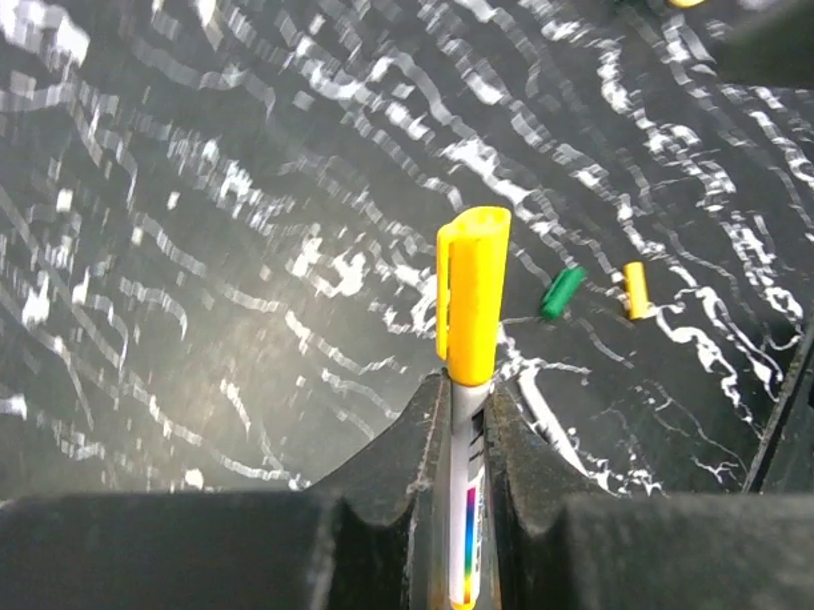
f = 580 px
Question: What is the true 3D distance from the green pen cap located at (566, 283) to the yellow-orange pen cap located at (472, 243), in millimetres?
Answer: About 288mm apart.

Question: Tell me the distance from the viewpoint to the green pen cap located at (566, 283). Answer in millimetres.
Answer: 392mm or so.

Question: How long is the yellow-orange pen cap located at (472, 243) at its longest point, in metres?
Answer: Approximately 0.04m.

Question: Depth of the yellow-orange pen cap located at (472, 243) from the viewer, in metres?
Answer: Looks like 0.11m.

